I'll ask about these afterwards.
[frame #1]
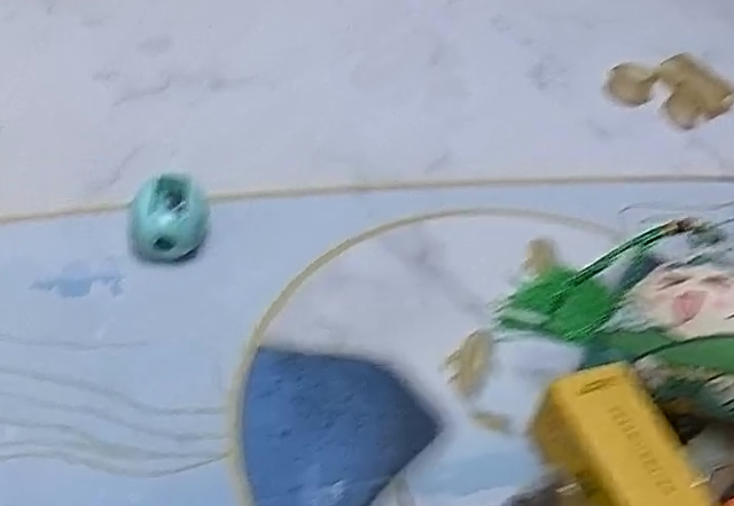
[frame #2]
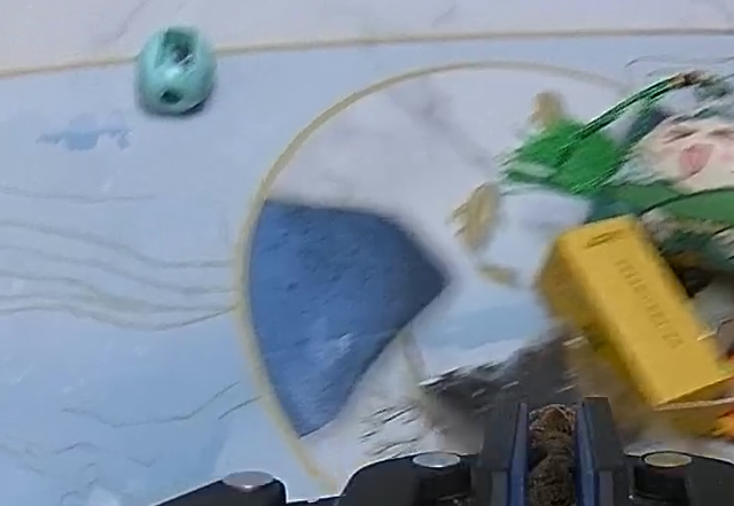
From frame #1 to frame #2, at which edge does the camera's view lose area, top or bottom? top
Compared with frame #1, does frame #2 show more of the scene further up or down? down
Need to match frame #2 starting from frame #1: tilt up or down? down
